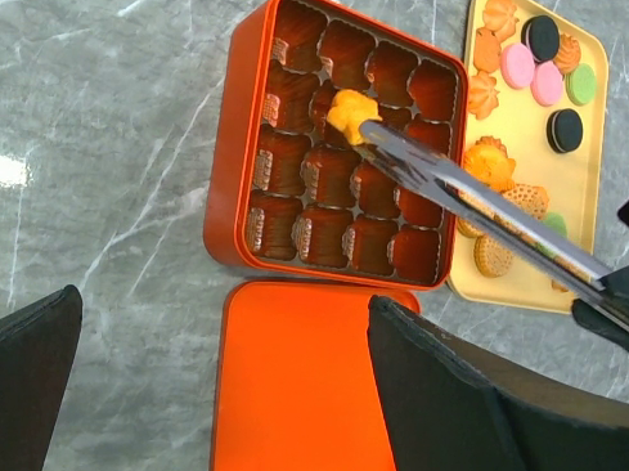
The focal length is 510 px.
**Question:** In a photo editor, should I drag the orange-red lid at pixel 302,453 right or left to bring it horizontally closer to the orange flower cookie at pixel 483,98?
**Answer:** Right.

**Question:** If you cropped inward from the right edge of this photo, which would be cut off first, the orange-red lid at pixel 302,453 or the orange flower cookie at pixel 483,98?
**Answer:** The orange flower cookie.

